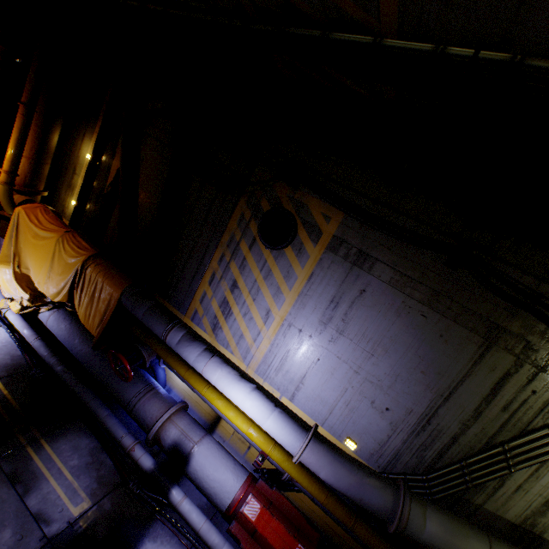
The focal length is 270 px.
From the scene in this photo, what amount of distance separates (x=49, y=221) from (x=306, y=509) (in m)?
8.31

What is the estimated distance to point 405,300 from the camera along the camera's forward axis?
4.57 metres

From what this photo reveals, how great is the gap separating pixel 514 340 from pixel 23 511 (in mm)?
7312

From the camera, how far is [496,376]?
13.6 feet

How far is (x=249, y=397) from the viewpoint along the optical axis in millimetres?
4434

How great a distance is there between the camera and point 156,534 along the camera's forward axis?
4207mm

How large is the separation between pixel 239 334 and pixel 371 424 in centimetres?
299

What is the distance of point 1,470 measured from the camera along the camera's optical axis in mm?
4008

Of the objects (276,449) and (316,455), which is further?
(276,449)

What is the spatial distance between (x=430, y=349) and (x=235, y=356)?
370cm

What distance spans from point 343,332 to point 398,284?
127 centimetres

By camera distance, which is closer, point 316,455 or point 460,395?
point 316,455

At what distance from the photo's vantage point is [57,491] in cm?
410

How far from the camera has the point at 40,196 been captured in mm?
7297

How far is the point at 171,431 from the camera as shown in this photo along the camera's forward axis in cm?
510

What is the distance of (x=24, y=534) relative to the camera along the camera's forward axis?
3.57 metres

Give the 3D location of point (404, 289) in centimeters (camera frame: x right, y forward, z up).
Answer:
(217, 457, -25)

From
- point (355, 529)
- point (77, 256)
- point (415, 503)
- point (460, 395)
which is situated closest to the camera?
point (415, 503)

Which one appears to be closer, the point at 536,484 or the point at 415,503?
the point at 415,503

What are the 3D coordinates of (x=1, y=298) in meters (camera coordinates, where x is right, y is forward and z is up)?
(-6.36, 6.39, -0.55)

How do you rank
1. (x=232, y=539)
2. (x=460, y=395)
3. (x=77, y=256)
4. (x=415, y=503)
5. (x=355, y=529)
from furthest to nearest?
(x=77, y=256)
(x=232, y=539)
(x=460, y=395)
(x=355, y=529)
(x=415, y=503)

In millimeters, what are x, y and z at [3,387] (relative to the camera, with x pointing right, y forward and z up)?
(-4957, 5027, -2066)

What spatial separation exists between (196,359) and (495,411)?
15.7 feet
